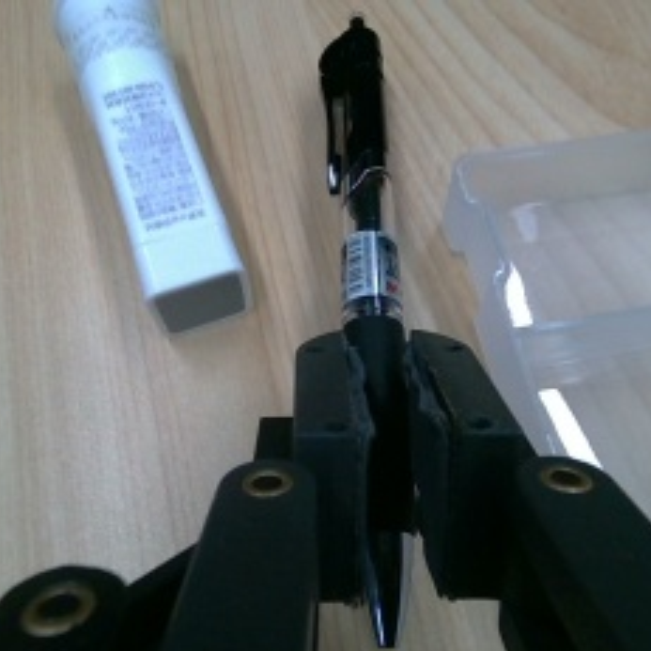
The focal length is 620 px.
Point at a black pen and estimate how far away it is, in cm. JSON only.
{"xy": [364, 238], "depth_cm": 11.7}
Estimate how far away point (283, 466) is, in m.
0.07
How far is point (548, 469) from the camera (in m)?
0.07
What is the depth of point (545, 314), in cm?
13.6
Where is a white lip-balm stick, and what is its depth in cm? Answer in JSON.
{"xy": [150, 156], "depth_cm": 12.7}
